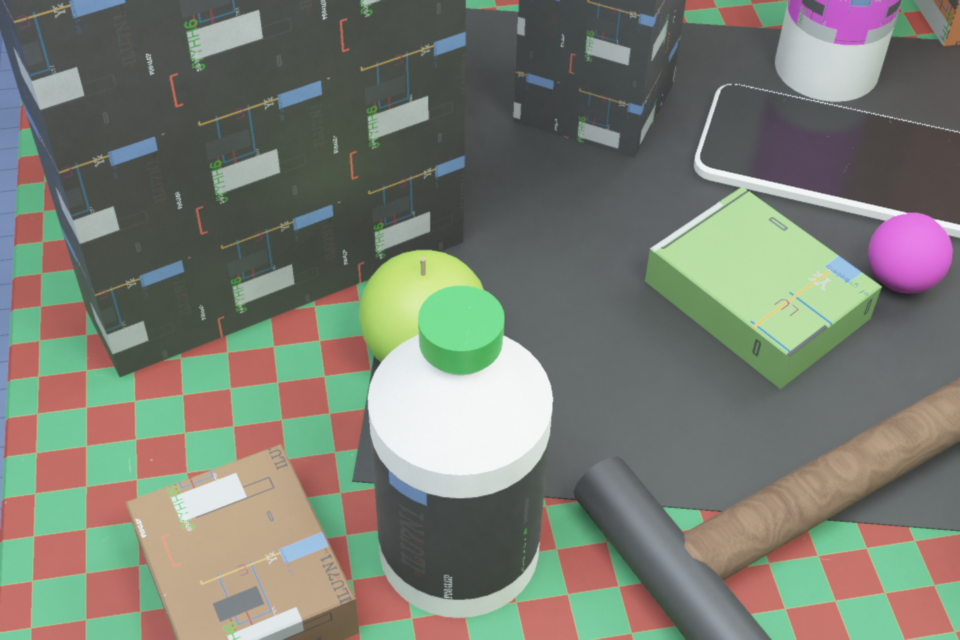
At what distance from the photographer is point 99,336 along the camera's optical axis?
2.198 ft

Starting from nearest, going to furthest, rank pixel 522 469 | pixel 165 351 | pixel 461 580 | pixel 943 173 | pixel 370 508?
pixel 522 469 < pixel 461 580 < pixel 370 508 < pixel 165 351 < pixel 943 173

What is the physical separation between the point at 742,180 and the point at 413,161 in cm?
19.1

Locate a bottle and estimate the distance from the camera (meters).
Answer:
(459,457), 0.496 meters

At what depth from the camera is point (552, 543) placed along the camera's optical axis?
1.979ft

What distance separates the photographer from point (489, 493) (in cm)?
51.0

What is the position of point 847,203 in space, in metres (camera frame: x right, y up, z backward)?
(0.193, 0.061, -0.729)

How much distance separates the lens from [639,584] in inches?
23.26

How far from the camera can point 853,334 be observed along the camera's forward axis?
68.1 cm

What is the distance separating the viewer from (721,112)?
772 mm

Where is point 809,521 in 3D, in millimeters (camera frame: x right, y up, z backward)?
(140, -86, -591)

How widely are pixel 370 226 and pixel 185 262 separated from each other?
94mm

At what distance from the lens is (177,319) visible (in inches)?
25.49

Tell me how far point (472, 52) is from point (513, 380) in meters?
0.363

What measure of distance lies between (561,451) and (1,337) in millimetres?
977

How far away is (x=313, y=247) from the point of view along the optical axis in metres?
0.660

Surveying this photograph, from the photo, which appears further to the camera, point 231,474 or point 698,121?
point 698,121

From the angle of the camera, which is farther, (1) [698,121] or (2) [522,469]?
(1) [698,121]
